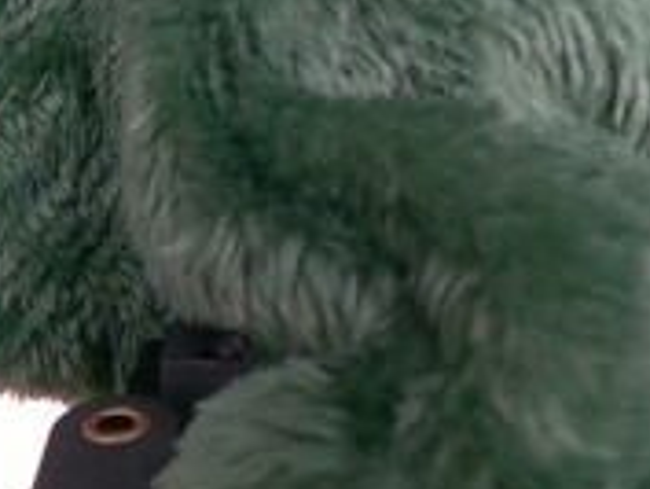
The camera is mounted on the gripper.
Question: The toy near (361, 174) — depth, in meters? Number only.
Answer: 0.075

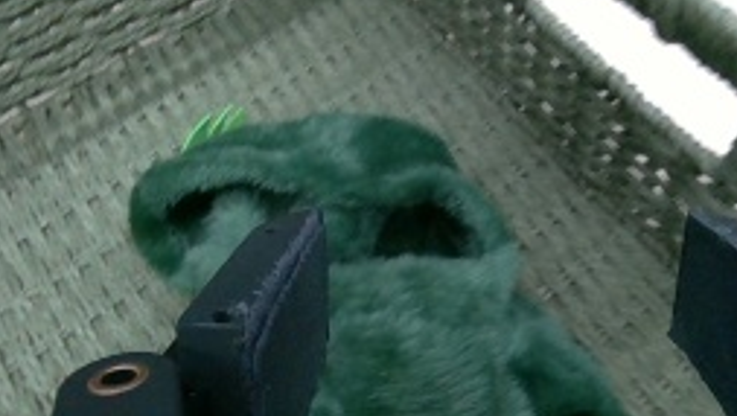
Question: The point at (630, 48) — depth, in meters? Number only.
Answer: 0.272

